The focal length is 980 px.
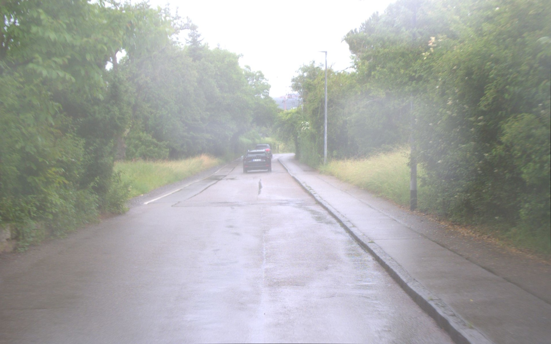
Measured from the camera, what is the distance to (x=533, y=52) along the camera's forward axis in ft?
42.1

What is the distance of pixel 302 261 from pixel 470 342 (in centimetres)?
593

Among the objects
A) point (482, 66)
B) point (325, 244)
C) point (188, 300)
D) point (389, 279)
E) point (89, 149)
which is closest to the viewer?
point (188, 300)

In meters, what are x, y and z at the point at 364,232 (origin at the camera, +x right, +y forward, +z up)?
(1.54, 16.72, -1.07)

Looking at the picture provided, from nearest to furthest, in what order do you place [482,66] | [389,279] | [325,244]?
[389,279] < [482,66] < [325,244]

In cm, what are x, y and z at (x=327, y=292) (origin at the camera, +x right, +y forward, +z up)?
(57, 1051, -132)

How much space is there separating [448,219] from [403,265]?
631cm

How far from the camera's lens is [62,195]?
1571cm

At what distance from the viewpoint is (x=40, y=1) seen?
16184 mm

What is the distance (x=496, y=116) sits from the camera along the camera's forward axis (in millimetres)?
14172

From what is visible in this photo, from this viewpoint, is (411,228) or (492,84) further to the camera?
(411,228)

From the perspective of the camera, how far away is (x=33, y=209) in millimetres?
14658

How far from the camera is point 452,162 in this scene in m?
16.9

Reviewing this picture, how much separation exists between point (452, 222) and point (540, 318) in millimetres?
9674

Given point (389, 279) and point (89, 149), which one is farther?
point (89, 149)

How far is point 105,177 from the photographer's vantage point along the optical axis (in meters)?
20.7

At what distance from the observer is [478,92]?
46.6 feet

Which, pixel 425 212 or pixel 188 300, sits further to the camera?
pixel 425 212

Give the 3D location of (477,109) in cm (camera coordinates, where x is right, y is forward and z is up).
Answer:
(298, 1437, 85)

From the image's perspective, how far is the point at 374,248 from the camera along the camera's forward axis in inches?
567

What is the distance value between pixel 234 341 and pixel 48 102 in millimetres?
11139

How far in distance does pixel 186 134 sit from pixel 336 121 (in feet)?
66.9

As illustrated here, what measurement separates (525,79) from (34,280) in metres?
6.45
